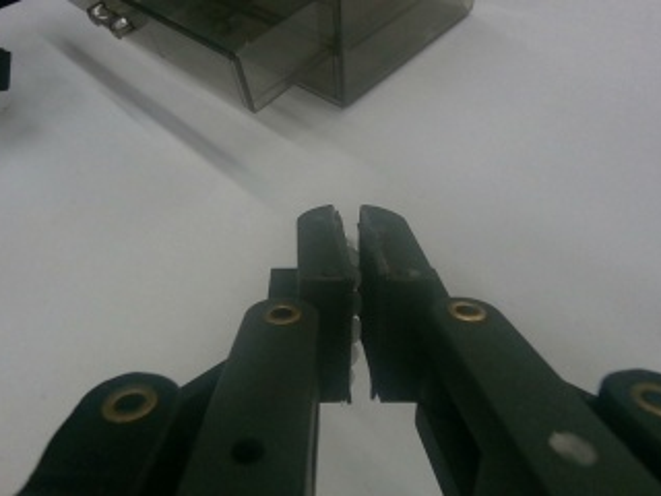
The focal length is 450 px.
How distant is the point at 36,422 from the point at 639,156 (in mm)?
296

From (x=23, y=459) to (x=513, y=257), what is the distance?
8.21 inches

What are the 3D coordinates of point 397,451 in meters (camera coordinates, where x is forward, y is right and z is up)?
(0.155, 0.023, -0.070)

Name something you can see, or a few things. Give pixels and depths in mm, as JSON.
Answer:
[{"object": "smoky translucent plastic compartment box", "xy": [292, 40], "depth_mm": 213}, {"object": "white bench", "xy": [602, 156], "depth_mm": 229}]

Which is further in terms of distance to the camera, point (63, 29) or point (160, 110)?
point (63, 29)

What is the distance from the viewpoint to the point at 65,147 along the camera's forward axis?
0.862 ft

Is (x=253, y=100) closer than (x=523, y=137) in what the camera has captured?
Yes

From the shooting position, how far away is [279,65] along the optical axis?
214mm

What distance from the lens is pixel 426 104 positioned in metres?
0.26

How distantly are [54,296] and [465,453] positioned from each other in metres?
0.20

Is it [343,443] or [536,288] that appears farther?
[536,288]

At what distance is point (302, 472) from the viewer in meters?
0.05

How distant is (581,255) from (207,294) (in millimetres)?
163

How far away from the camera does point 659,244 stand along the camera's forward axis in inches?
7.74

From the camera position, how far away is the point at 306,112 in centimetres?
26.5

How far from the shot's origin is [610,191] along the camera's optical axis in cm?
21.6

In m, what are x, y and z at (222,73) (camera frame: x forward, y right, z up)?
(0.206, -0.050, 0.081)

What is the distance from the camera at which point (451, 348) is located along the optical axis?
67 millimetres
